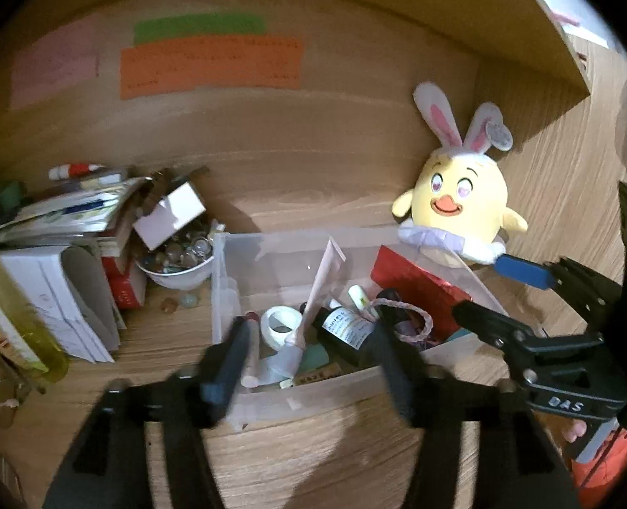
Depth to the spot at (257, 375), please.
19.5 centimeters
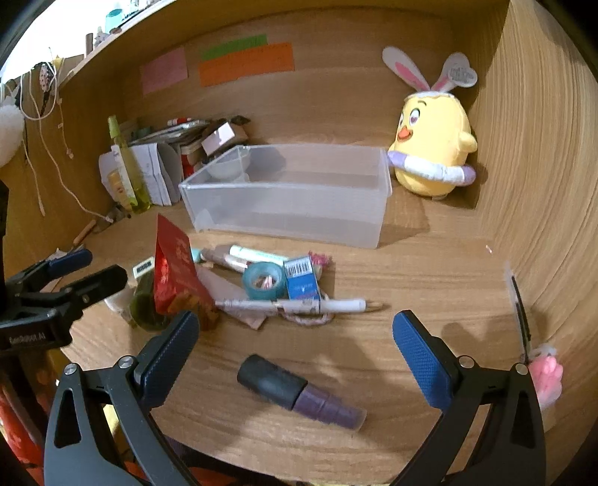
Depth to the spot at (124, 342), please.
17.9 centimeters
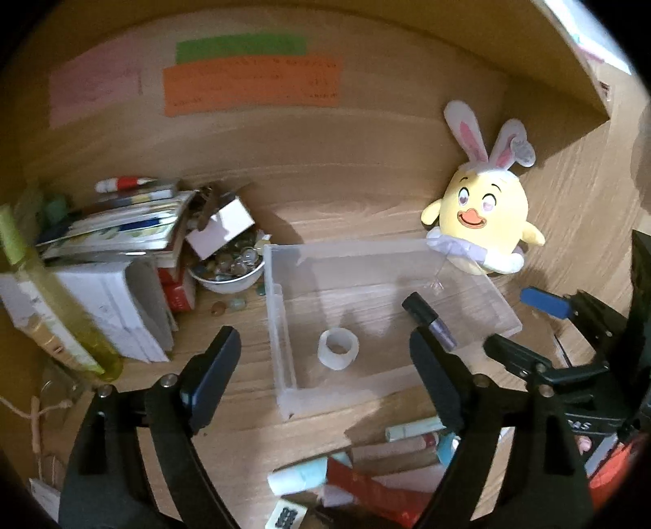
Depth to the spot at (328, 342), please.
24.4 centimeters
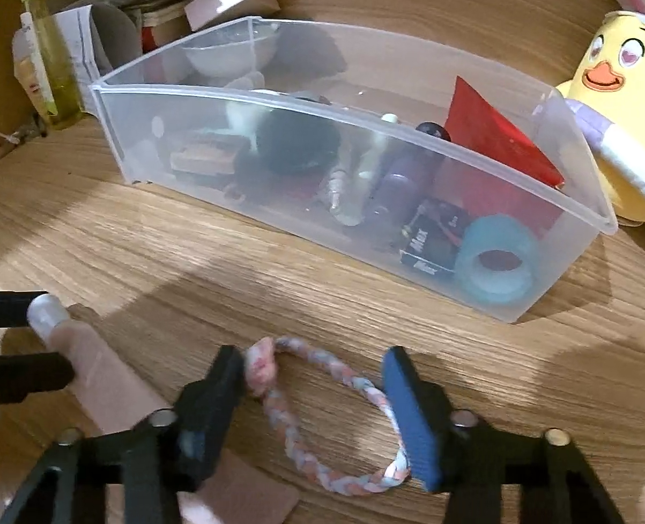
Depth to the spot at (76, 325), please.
11.4 centimeters
